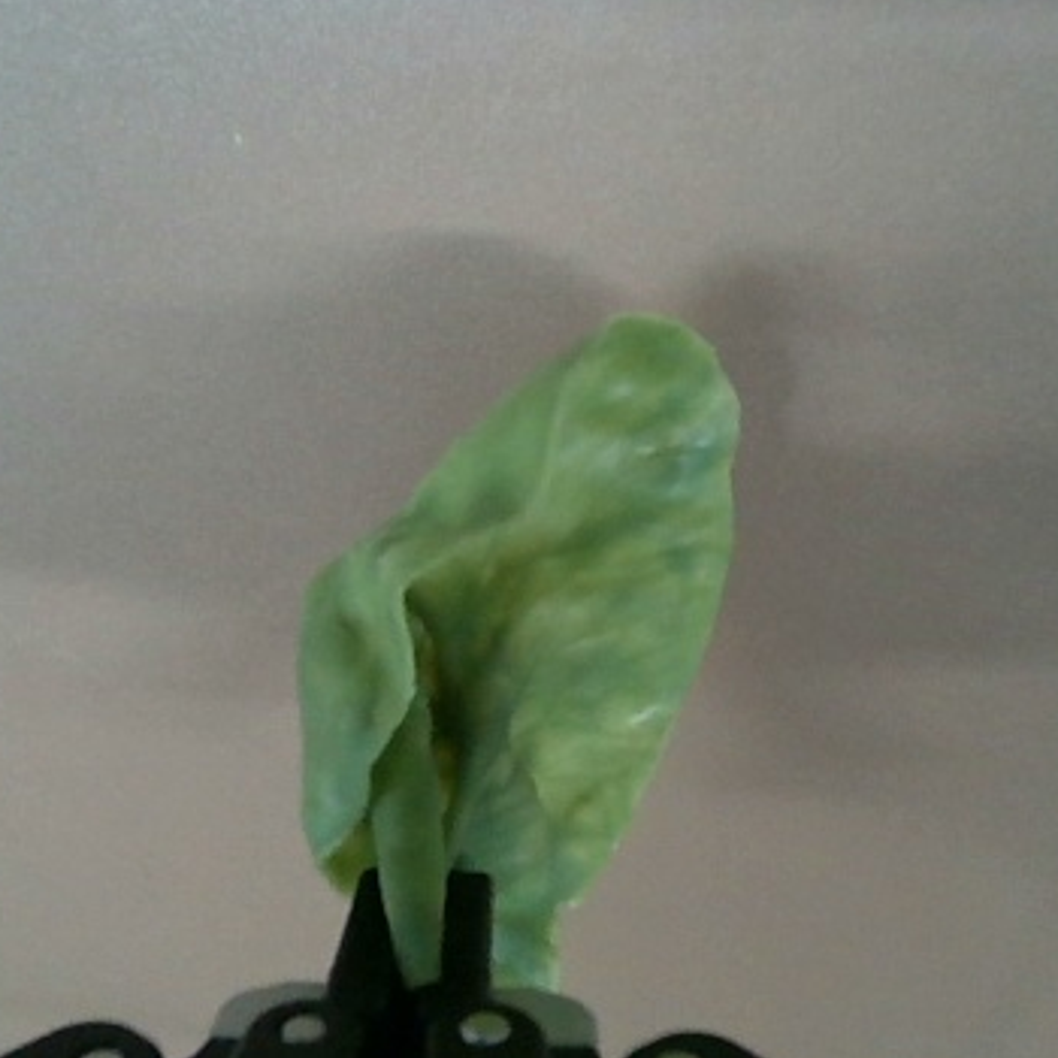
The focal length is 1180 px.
Prompt: the lettuce, width
Response: 4.9 cm

Prompt: What is the true length of the lettuce, not its size in pixels?
Response: 8.1 cm

Prompt: distance from camera to the lettuce?
Response: 15.2 cm

